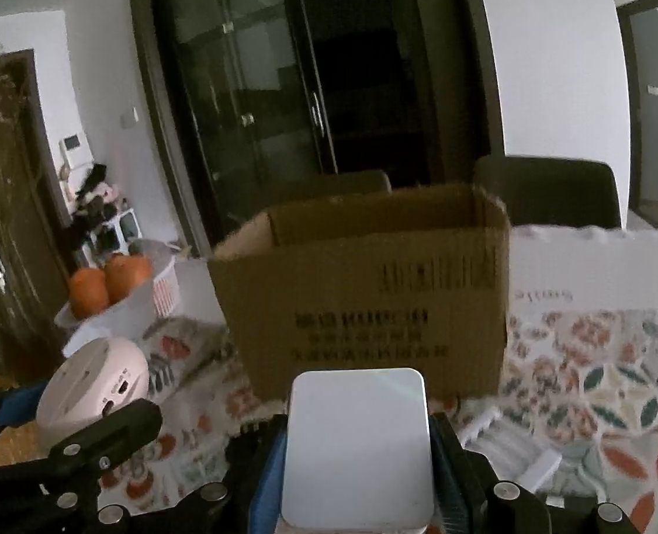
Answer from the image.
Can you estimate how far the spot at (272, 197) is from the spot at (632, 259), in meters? roughly 0.74 m
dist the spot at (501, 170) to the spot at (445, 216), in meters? roughly 0.52 m
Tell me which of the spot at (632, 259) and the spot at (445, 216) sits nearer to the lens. the spot at (445, 216)
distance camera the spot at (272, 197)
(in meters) roughly 0.82 m
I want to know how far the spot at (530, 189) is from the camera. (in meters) roughly 0.73 m
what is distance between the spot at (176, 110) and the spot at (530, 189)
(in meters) roughly 1.66 m
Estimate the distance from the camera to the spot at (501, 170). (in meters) roughly 0.76 m
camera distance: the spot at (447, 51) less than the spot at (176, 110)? yes
